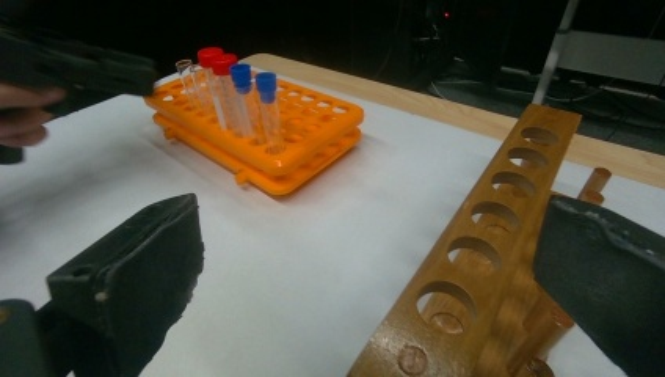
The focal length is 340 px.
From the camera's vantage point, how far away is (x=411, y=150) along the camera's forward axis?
14.36 inches

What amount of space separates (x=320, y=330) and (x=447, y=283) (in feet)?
0.350

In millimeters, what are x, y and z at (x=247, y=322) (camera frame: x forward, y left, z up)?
(224, 56, -89)

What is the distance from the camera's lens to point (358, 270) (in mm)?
251

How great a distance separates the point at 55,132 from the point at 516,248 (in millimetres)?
535

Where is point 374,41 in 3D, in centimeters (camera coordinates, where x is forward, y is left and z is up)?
(153.0, -19.0, 65.8)

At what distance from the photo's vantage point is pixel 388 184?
0.323 meters

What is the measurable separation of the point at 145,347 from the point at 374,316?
179mm

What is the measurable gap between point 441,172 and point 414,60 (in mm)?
1503

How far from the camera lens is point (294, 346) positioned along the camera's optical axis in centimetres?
21.1

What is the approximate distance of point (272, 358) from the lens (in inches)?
8.11

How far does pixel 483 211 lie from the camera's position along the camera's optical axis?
17.8 centimetres

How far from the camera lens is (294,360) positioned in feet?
0.670

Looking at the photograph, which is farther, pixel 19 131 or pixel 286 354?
pixel 19 131

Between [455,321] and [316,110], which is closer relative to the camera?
[455,321]

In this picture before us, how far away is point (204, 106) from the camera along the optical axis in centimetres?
36.2

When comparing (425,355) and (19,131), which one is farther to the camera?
(19,131)
